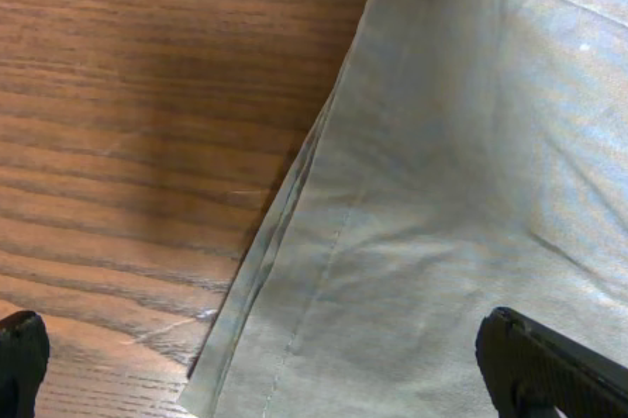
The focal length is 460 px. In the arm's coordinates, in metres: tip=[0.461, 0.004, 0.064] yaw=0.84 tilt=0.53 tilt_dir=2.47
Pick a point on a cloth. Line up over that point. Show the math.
Cloth: at (496, 185)
Where the gripper would land: (268, 279)
Gap right in the image ≈ 0.081 m
Gap up in the image ≈ 0.035 m
Image right, in the arm's axes = (cos(yaw), sin(yaw)) = (cos(0.84), sin(0.84)) = (0.667, 0.745)
Image up, in the arm's axes = (-sin(yaw), cos(yaw)) = (-0.745, 0.667)
Move = gap right * image right + gap up * image up = 0.081 * (0.667, 0.745) + 0.035 * (-0.745, 0.667) = (0.028, 0.084) m
Goal = tip + move = (0.461, 0.004) + (0.028, 0.084) = (0.489, 0.088) m
Length of the move = sqrt(0.028^2 + 0.084^2) = 0.089 m
Already lined up (within 0.02 m)? 0.089 >= 0.02, so no
